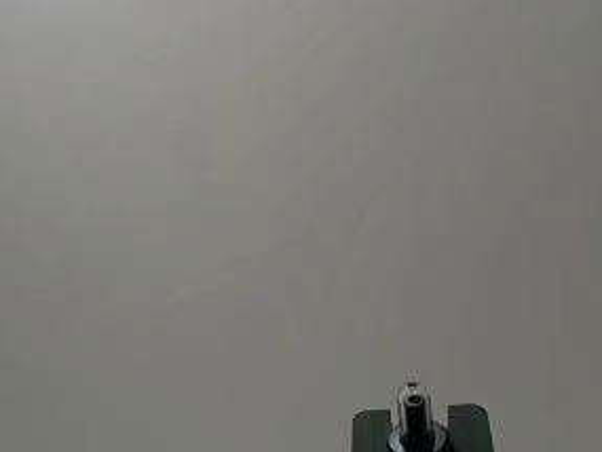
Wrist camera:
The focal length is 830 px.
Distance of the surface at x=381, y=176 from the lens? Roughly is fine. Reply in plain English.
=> Depth: 53cm.
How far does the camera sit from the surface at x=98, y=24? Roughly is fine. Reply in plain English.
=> It's about 62cm away.
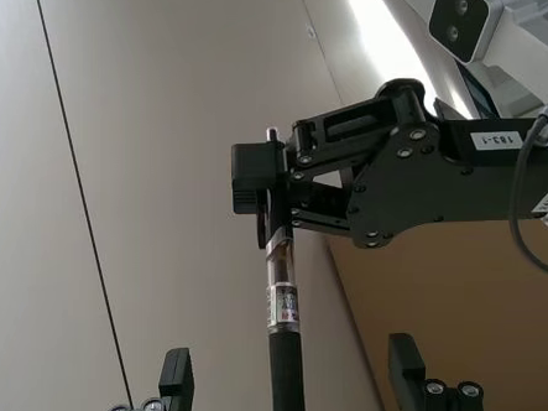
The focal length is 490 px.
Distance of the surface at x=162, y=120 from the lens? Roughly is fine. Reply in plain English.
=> Depth: 75cm.
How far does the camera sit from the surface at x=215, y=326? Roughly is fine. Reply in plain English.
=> It's about 72cm away.
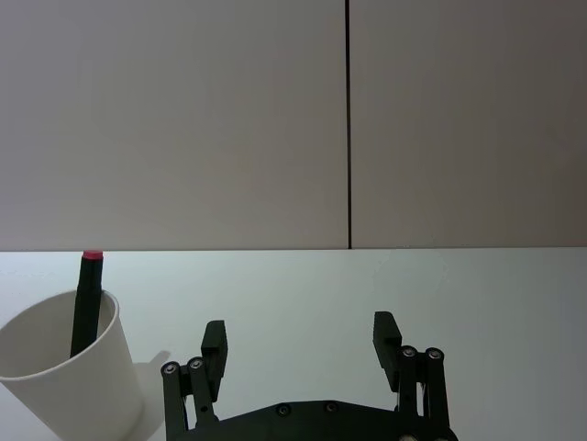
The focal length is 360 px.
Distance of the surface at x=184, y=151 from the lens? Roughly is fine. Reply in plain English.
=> Depth: 48cm.
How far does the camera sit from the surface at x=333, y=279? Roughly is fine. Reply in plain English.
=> It's about 48cm away.
